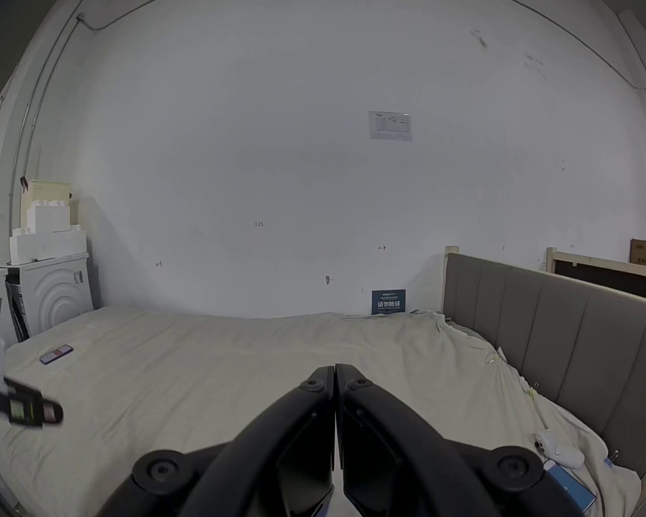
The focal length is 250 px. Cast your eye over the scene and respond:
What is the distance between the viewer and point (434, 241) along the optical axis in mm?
1191

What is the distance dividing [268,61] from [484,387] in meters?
1.74

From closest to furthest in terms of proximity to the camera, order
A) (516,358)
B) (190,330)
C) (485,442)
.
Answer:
(485,442)
(516,358)
(190,330)

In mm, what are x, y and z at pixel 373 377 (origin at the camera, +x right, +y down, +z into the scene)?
(137, 332, 627)

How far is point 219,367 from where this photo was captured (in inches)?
27.27

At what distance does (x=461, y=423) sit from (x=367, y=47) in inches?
67.61

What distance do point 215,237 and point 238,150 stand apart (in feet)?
1.53

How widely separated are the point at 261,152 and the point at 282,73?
0.49 meters

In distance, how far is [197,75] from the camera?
43.53 inches

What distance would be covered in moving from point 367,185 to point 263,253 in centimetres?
62.0

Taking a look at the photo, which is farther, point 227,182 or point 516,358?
point 227,182

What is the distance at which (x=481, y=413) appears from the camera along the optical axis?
1.322ft

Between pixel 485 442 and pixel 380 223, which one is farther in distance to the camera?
pixel 380 223

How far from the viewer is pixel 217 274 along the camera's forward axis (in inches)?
48.88

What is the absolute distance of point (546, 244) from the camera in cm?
115.5

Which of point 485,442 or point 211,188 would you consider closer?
point 485,442

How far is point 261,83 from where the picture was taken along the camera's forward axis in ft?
3.65

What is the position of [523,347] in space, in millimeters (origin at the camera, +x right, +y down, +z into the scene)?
(544, 245, 498)

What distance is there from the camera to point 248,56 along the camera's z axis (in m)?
1.09

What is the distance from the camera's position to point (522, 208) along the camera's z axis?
114.2 cm

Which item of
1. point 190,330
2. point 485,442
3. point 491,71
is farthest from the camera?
point 491,71

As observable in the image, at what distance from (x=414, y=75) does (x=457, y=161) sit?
1.839 feet

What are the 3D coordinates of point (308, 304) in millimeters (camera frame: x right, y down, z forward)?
(-78, 234, 1243)
